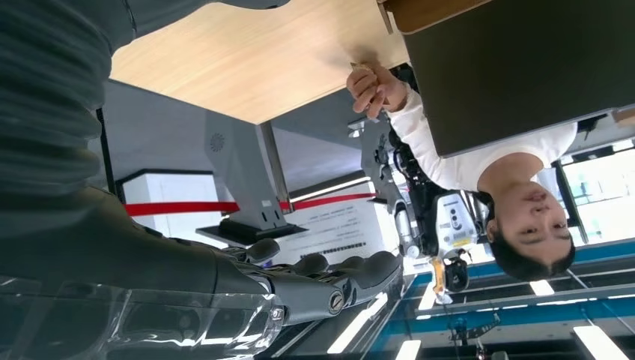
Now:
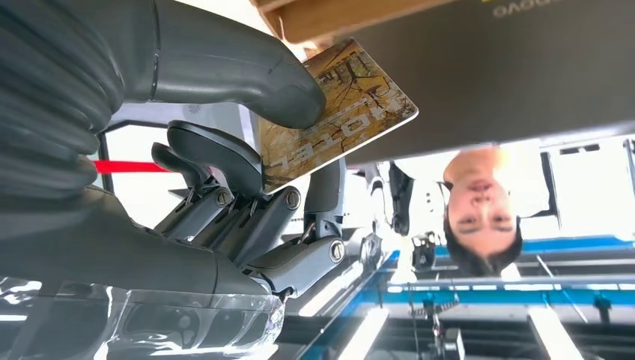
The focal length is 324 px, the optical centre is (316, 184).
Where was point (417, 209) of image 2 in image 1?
[444, 227]
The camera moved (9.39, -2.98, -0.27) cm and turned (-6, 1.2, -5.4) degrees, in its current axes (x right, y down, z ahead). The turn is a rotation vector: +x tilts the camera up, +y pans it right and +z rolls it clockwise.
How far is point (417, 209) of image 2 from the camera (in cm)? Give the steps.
Match in image 1: (444, 227)
Lens distortion: small
With the camera's turn undone = (444, 227) rotated by (6, -1.2, 5.4) degrees = (432, 204)
Disparity in x = 432 - 417 = 15 px
Pixels from centre = 432 - 316 = 116 px
Depth = (focal length · move right - pixels from centre · move ahead) / disparity = (324 · 9.39 - 116 · (-0.27)) / 15 = (3042.36 - (-31.32)) / 15 = 3073.68 / 15 = 204.9 cm
